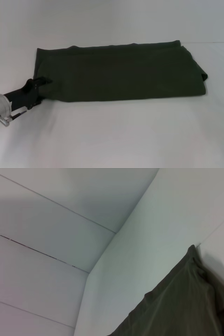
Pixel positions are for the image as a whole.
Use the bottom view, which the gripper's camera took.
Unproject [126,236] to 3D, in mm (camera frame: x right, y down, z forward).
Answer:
(56, -74, 937)

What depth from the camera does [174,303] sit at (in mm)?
418

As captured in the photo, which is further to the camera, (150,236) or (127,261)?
(127,261)

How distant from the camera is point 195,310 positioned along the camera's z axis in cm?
35.7

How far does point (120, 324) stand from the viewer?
0.602 meters

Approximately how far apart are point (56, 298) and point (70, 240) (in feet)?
1.056

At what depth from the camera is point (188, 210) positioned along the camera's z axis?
0.530 metres

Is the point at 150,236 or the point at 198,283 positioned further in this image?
the point at 150,236

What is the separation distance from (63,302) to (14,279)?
28.1 cm

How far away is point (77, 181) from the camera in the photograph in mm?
967

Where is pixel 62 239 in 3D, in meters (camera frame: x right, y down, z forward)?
(-0.287, -0.077, 1.191)

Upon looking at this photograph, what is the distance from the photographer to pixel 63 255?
126.8cm

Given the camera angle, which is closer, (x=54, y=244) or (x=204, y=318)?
(x=204, y=318)

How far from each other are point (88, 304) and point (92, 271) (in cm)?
27.8

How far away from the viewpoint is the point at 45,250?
125.4cm

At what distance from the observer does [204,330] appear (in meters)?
0.322

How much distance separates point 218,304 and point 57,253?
1064 mm
